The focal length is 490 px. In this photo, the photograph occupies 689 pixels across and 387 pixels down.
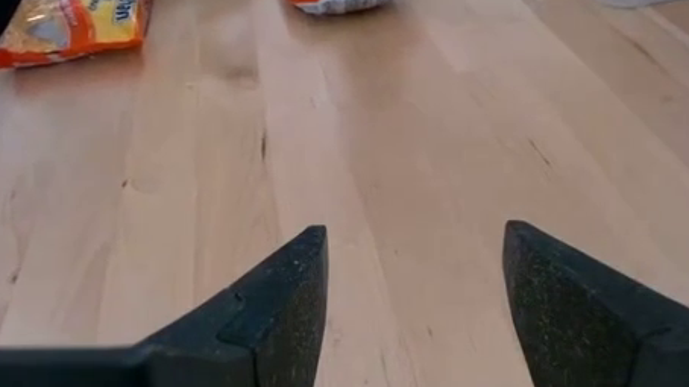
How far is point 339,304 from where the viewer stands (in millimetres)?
237

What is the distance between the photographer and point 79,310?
249mm

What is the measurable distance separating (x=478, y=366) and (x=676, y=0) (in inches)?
14.78

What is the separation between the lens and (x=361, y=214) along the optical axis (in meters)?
0.272

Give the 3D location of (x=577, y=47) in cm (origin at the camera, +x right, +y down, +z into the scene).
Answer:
(17.7, -11.0, 36.0)

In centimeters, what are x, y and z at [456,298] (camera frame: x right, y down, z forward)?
(5.3, 4.9, 23.3)

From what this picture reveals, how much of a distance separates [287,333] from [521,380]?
165 millimetres

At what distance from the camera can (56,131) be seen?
0.350 meters

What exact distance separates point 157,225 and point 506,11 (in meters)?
0.321

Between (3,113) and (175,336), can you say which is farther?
(3,113)

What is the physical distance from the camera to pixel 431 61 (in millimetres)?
365

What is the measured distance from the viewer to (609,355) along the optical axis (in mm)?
68

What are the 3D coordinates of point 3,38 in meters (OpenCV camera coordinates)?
(-0.273, -0.124, 0.400)

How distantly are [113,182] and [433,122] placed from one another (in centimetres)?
20.4

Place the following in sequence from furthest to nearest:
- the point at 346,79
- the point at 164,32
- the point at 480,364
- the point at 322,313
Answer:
1. the point at 164,32
2. the point at 346,79
3. the point at 480,364
4. the point at 322,313

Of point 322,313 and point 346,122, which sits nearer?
point 322,313

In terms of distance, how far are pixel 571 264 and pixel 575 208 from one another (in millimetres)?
197

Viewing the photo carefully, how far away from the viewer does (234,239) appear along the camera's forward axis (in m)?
0.270

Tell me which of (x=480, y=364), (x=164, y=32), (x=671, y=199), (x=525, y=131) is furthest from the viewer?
(x=164, y=32)

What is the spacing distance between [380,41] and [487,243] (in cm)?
20.8

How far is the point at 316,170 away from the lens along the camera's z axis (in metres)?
0.299

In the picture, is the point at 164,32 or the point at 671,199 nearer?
the point at 671,199

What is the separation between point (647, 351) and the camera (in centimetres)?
6.0
